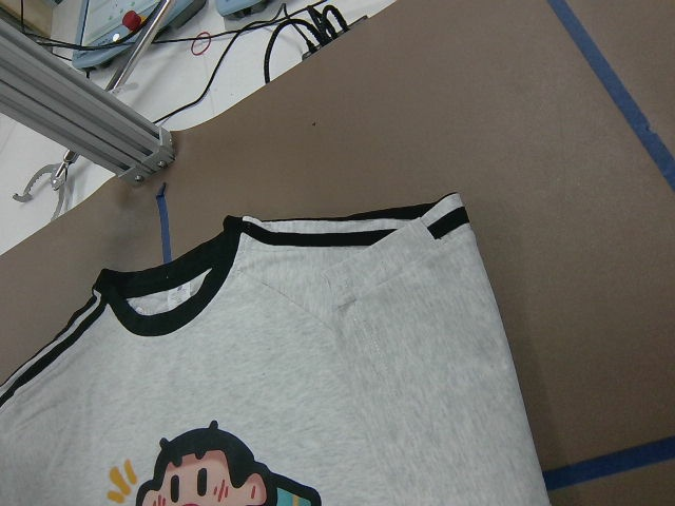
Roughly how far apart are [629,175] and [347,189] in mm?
202

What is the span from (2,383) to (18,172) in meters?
0.50

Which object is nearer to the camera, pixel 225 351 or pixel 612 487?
pixel 612 487

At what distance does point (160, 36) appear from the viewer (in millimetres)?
812

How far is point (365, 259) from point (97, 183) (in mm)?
569

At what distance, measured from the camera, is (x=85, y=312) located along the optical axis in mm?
507

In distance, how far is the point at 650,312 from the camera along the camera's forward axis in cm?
27.9

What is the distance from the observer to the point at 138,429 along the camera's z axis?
0.42 metres

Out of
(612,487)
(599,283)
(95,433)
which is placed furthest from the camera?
(95,433)

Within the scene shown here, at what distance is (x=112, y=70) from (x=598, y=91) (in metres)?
0.80

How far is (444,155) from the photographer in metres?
0.37

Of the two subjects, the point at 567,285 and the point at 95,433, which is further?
the point at 95,433

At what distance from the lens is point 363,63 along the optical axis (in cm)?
44.2

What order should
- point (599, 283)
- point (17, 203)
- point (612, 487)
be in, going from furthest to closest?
1. point (17, 203)
2. point (599, 283)
3. point (612, 487)

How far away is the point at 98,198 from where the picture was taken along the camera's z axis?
565 millimetres

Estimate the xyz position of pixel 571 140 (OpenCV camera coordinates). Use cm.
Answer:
(15.8, -7.5, 33.2)

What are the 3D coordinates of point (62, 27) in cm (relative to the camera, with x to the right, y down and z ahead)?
(-54.7, -44.3, 96.2)

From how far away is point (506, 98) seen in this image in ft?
1.20

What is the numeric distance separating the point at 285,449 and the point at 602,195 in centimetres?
27.9

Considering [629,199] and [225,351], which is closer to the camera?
[629,199]

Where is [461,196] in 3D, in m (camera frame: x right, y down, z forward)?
(0.090, -0.040, 0.357)

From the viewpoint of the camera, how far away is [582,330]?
29.1cm

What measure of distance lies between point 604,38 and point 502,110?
0.08m
